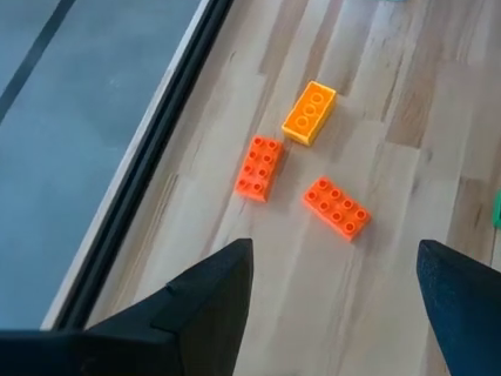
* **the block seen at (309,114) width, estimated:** 0.037 m.
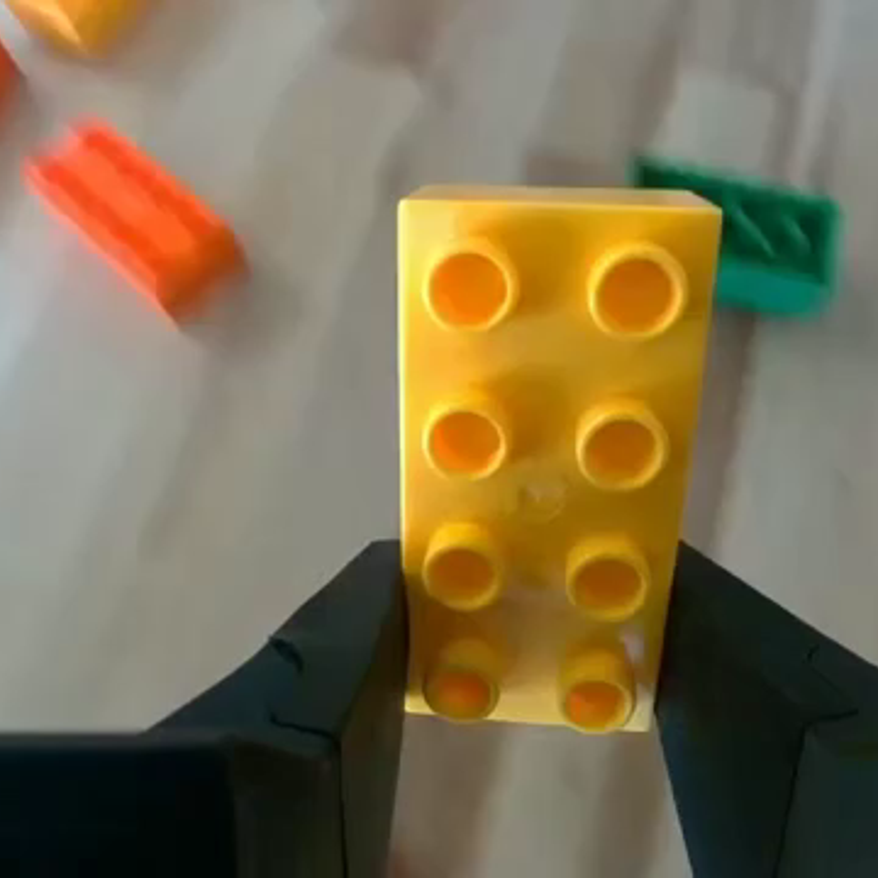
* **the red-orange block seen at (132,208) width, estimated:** 0.031 m.
